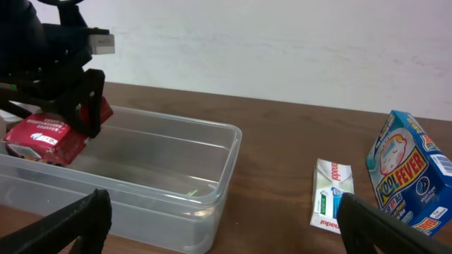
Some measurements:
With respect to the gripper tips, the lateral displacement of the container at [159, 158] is 10 cm left.
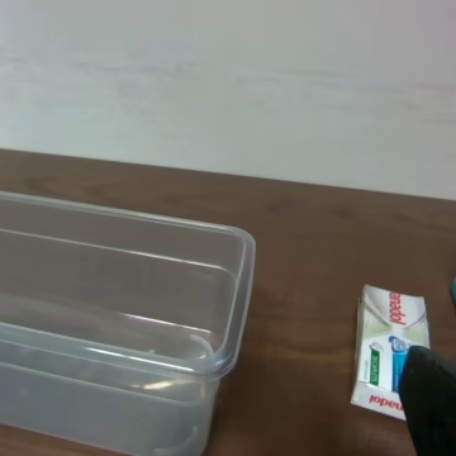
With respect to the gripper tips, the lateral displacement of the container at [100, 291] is 8 cm left.
